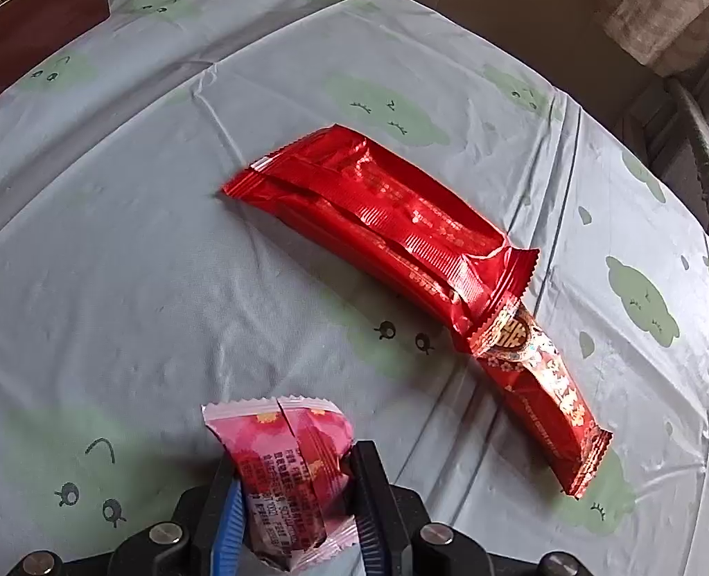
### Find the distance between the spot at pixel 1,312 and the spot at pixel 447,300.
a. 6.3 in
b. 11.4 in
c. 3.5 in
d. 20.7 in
a

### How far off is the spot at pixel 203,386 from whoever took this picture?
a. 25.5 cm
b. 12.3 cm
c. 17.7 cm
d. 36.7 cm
b

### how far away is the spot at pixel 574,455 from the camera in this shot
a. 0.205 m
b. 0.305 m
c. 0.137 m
c

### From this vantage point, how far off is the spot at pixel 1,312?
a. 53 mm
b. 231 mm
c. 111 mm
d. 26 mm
c

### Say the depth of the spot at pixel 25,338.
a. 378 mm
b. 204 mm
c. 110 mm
c

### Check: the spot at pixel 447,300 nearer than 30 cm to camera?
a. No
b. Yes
b

